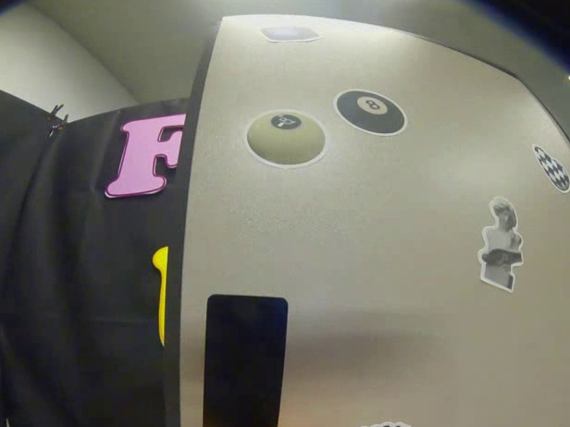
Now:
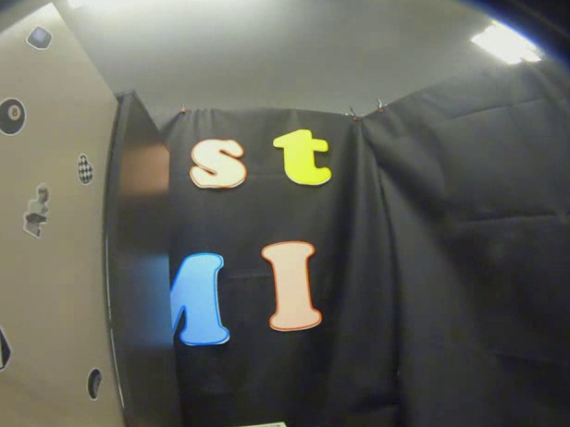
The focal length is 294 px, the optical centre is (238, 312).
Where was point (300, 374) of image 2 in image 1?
hidden
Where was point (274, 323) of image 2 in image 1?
hidden
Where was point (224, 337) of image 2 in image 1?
hidden
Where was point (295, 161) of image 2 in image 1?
hidden
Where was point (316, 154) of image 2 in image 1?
hidden
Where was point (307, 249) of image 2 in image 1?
hidden
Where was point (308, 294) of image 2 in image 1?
hidden
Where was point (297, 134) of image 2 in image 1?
hidden
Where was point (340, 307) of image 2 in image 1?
hidden
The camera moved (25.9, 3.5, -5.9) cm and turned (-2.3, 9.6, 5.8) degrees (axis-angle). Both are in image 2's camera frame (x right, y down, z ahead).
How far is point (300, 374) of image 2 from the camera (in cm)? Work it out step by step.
In image 1: hidden, so can't triangulate
Estimated depth ≈ 89.2 cm
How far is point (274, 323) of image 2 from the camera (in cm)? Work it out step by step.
In image 1: hidden, so can't triangulate
Estimated depth ≈ 88.1 cm
